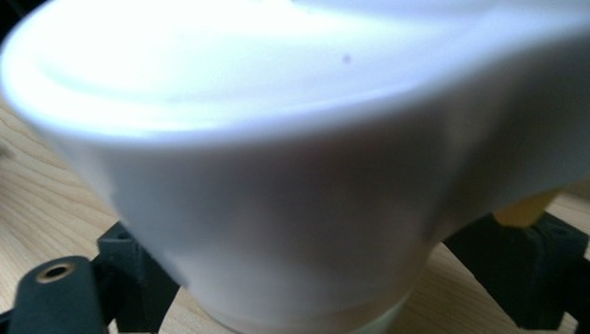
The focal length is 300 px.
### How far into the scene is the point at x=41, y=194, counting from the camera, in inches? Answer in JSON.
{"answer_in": 7.8}

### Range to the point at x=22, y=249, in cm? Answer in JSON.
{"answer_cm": 17.2}

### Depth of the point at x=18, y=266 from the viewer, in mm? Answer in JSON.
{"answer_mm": 166}

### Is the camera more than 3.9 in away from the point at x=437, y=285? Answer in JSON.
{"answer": true}

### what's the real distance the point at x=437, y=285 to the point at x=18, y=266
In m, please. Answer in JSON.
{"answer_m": 0.217}

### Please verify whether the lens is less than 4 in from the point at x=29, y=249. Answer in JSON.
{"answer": false}

